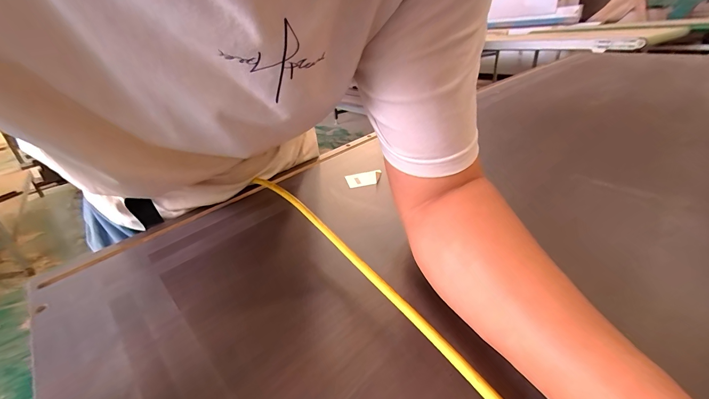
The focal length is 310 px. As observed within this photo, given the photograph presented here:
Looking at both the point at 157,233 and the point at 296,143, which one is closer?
the point at 157,233

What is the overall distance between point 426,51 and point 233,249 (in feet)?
1.001

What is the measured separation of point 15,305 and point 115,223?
182.0cm

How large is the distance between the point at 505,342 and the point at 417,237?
0.105 m

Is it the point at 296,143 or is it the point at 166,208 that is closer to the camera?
the point at 166,208

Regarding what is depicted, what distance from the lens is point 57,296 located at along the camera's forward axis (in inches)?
12.33

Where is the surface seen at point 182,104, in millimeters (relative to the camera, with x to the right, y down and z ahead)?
(-133, -73, 235)

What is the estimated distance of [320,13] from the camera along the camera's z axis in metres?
0.186

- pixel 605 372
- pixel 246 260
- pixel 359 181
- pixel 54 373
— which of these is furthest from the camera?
pixel 359 181

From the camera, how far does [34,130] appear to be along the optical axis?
21.7 cm

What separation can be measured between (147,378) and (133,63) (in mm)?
230

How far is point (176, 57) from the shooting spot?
19.9cm

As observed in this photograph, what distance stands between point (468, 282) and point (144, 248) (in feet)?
1.219

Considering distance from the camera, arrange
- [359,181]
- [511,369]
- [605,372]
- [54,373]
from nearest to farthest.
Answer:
[605,372] → [511,369] → [54,373] → [359,181]

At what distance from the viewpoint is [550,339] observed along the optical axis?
18.3cm

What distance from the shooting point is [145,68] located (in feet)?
0.671

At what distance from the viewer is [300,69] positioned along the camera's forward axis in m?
0.207

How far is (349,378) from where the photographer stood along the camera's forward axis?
0.226 meters

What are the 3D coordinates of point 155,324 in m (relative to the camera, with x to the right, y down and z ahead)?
(-0.180, 0.113, 0.277)

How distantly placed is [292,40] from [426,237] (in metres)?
0.185

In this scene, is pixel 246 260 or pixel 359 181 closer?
pixel 246 260

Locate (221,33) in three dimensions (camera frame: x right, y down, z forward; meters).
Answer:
(-0.078, -0.096, 0.178)

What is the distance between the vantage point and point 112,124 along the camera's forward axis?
25.0 cm
